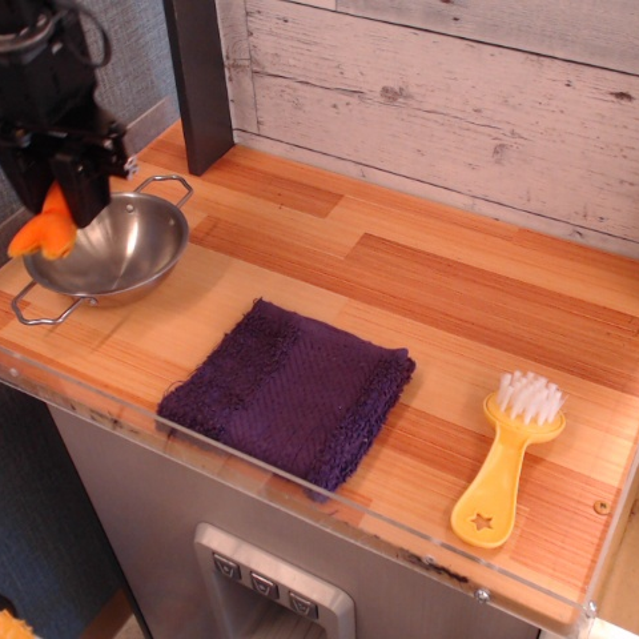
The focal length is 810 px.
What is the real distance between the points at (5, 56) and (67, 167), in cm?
6.2
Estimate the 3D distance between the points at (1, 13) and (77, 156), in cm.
7.4
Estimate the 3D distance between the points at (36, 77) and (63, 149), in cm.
4.0
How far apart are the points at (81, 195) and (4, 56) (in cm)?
8.0
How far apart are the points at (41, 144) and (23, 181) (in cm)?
2.8
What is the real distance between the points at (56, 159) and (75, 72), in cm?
4.5
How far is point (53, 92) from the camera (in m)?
0.40
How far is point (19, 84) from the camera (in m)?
0.39
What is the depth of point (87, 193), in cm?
42.8
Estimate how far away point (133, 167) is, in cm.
42.0
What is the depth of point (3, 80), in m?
0.39
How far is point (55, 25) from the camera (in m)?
0.39
